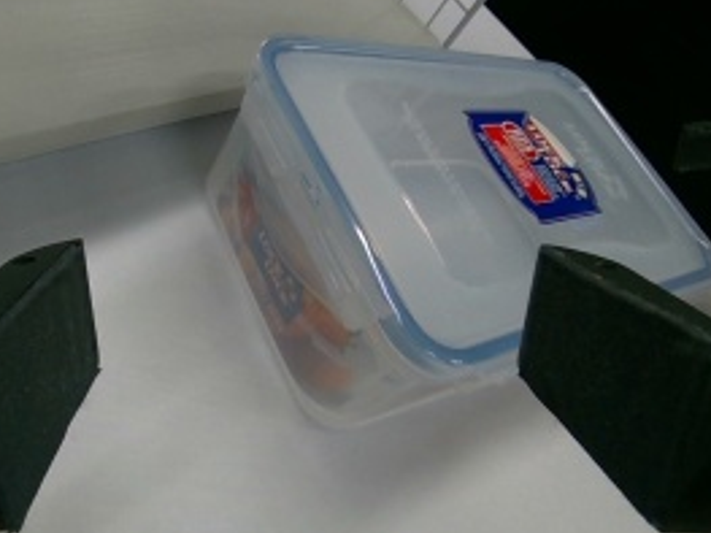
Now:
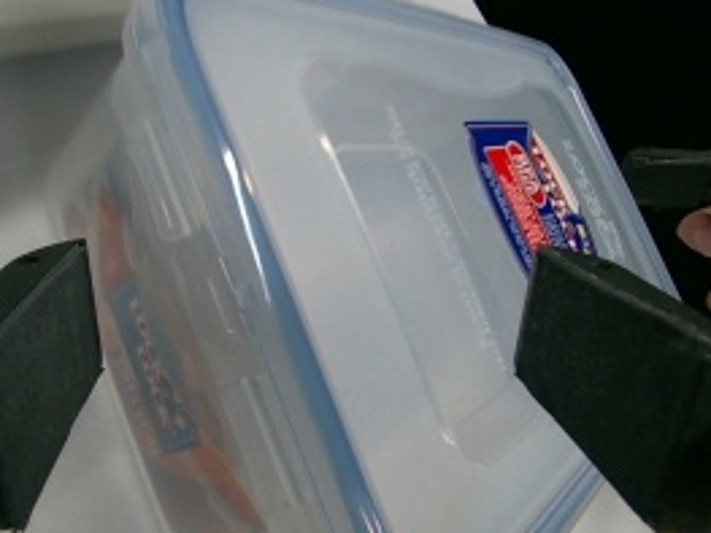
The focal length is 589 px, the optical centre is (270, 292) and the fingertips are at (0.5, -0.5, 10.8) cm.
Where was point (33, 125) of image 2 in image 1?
[196, 157]
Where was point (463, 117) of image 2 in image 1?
[463, 108]
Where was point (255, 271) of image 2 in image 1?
[321, 180]
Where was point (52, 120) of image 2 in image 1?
[208, 151]
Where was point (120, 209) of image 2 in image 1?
[249, 182]
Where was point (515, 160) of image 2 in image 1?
[509, 133]
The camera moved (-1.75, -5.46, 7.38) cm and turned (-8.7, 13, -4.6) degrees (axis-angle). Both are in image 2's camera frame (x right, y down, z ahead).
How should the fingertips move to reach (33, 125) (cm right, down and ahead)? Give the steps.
In image 1: (196, 157)
Lens distortion: small
With the camera's turn undone = (196, 157) rotated by (8.7, -13, 4.6) degrees = (62, 36)
Disparity in y = 36 - 125 = -89 px
Pixels from centre = 36 - 292 = -256 px
Depth = (focal length × move down - pixels from centre × move ahead) / disparity = (589 × (-5.46) - (-256) × 7.38) / (-89) = (-3215.94 - (-1889.28)) / (-89) = -1326.66 / (-89) = 14.9 cm
Right of the camera = (x - centre x) × depth / focal length = (33 - 270) × 14.9 / 589 = -6.0 cm
Down from the camera = (y - centre y) × depth / focal length = (125 - 292) × 14.9 / 589 = -4.2 cm
Offset = (right, down, depth) - fingertips = (-6.0, -4.2, 14.9) - (0.5, -0.5, 10.8) = (-6.5, -3.7, 4.1) cm
Between the fingers? no
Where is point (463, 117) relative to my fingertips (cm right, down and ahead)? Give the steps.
In image 1: (463, 108)
Lens distortion: small
With the camera's turn undone = (463, 108) rotated by (8.7, -13, 4.6) degrees = (347, 28)
Disparity in x = 347 - 463 = -116 px
Pixels from centre = 347 - 270 = 77 px
Depth = (focal length × move right - pixels from centre × move ahead) / disparity = (589 × (-1.75) - 77 × 7.38) / (-116) = (-1030.75 - 568.26) / (-116) = -1599.01 / (-116) = 13.8 cm
Right of the camera = (x - centre x) × depth / focal length = (463 - 270) × 13.8 / 589 = 4.5 cm
Down from the camera = (y - centre y) × depth / focal length = (117 - 292) × 13.8 / 589 = -4.1 cm
Offset = (right, down, depth) - fingertips = (4.5, -4.1, 13.8) - (0.5, -0.5, 10.8) = (4.0, -3.6, 3.0) cm
Between the fingers? no
